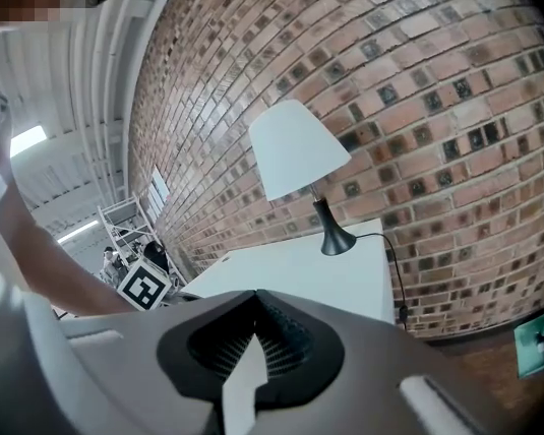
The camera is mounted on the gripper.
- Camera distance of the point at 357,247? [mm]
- Roughly 345mm.
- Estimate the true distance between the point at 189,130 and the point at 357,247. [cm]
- ~87.8cm
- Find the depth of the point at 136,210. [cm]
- Around 229.5cm.
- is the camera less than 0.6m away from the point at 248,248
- nope
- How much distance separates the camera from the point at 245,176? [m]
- I'd say 0.604m.
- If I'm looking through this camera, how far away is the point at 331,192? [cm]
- About 45.3cm.
